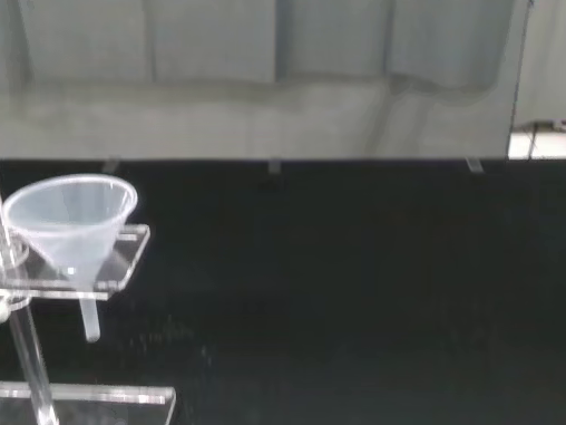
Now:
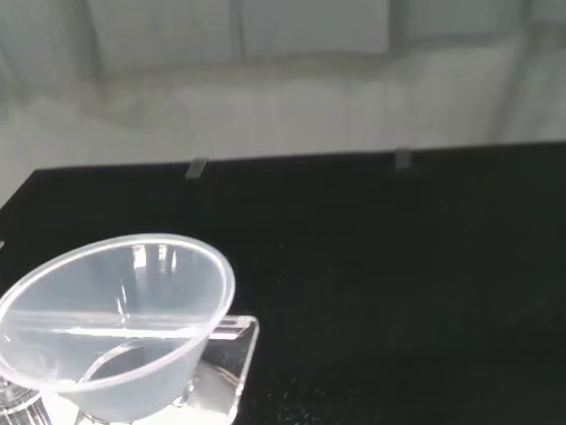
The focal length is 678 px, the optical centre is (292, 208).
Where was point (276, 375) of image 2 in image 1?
[163, 302]
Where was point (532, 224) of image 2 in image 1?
[356, 213]
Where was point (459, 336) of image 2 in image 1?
[292, 280]
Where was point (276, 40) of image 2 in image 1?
[183, 66]
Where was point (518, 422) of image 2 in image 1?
[320, 328]
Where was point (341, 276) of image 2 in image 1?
[217, 242]
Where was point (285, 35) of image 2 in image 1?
[191, 62]
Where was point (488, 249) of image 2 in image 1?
[323, 228]
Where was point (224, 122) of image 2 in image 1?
[135, 130]
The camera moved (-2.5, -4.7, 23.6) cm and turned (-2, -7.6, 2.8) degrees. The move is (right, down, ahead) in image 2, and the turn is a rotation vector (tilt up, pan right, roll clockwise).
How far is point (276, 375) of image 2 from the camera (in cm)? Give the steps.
Match in image 1: (163, 302)
Lens distortion: small
Corrected for the turn = (163, 302) rotated by (2, 7.6, -2.8) degrees = (259, 281)
Shift in y = 281 - 375 = -94 px
Pixels from centre = 281 - 208 = 73 px
Depth = (focal length · move down - pixels from centre · move ahead) / shift = (678 · (-4.7) - 73 · 23.6) / (-94) = (-3186.6 - 1722.8) / (-94) = -4909.4 / (-94) = 52.2 cm
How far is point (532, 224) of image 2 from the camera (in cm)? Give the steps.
Match in image 1: (356, 213)
Lens distortion: small
Corrected for the turn = (356, 213) rotated by (2, 7.6, -2.8) degrees = (448, 184)
Shift in x = 448 - 532 = -84 px
Pixels from centre = 448 - 292 = 156 px
Depth = (focal length · move right - pixels from centre · move ahead) / shift = (678 · (-2.5) - 156 · 23.6) / (-84) = (-1695 - 3681.6) / (-84) = -5376.6 / (-84) = 64.0 cm
